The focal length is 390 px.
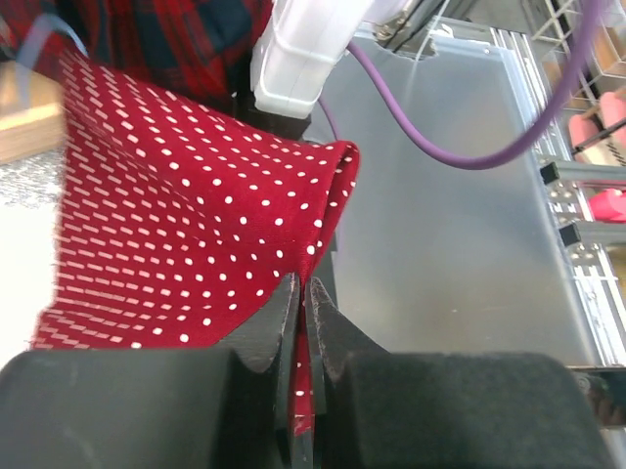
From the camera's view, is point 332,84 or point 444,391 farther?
point 332,84

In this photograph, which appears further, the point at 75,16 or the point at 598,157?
the point at 598,157

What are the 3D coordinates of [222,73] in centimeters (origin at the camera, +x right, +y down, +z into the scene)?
(-7.4, -14.7, 34.1)

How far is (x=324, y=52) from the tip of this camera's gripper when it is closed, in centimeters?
21.5

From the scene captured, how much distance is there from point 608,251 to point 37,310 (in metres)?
0.791

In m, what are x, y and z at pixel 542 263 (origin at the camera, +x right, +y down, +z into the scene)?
(0.352, 0.037, 0.565)

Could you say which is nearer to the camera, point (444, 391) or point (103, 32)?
point (444, 391)

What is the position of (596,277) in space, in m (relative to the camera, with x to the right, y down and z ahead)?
(0.451, 0.060, 0.587)

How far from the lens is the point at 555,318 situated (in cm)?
53.7

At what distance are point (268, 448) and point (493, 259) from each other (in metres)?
0.553

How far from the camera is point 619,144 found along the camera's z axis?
51.34 inches

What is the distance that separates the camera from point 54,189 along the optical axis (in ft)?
1.340

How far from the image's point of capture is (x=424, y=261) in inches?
19.94

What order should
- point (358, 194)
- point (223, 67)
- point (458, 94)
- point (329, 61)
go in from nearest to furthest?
point (329, 61), point (223, 67), point (358, 194), point (458, 94)

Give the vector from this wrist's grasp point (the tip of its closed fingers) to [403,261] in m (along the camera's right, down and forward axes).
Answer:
(0.129, 0.012, 0.348)

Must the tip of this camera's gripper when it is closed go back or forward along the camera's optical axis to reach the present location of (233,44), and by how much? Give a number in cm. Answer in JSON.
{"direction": "forward", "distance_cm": 16.8}

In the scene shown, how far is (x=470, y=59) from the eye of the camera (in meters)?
0.680

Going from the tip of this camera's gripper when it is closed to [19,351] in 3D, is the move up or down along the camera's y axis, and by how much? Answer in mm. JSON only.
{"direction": "down", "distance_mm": 87}

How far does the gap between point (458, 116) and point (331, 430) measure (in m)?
0.660

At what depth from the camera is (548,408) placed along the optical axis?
31 mm

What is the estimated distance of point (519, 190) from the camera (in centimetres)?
60.3

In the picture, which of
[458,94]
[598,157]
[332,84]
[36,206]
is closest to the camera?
[36,206]

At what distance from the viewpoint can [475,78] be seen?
66.5 centimetres

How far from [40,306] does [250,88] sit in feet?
0.952

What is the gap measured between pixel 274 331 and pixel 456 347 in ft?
1.475

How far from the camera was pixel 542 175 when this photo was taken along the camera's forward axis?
62.7 cm

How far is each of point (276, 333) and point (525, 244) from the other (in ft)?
1.921
